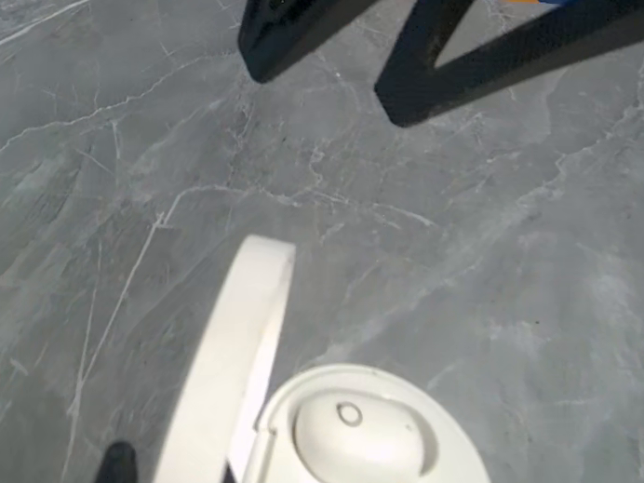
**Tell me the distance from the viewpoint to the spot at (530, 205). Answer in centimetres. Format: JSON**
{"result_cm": 32.7}

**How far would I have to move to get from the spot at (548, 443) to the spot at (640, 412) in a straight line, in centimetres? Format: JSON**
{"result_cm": 3.7}

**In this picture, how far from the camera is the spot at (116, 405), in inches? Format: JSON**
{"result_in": 9.7}

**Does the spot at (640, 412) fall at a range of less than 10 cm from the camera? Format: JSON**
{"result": false}

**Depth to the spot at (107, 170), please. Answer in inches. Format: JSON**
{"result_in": 12.4}

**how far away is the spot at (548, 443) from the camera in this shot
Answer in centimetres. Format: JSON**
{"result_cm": 26.2}

